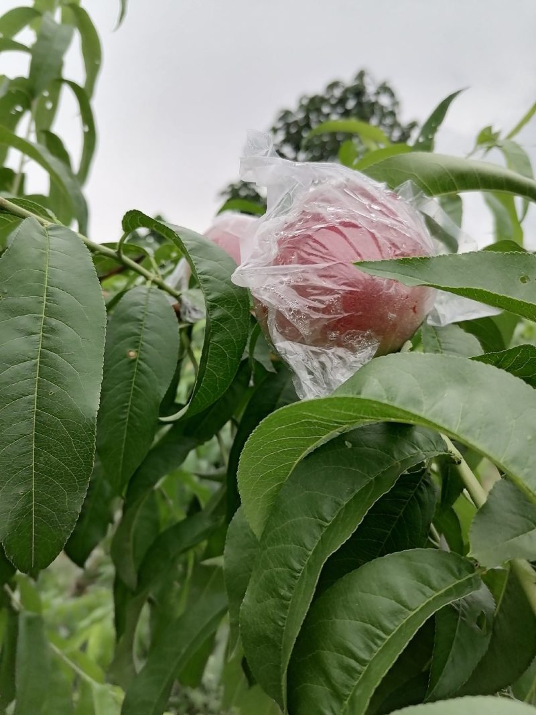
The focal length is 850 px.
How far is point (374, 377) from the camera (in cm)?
30.1
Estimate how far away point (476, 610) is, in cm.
35.3
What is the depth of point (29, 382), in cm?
34.1
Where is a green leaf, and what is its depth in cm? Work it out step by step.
Location: (317, 535)
Opposite edges: (246, 658), (384, 424)
Span in the image = √((384 − 246)² + (658 − 424)²) = 272 px
Real span ≈ 10.5 cm
Depth = focal length × real span / span in the image = 850 × 10.5 / 272 = 32.8 cm
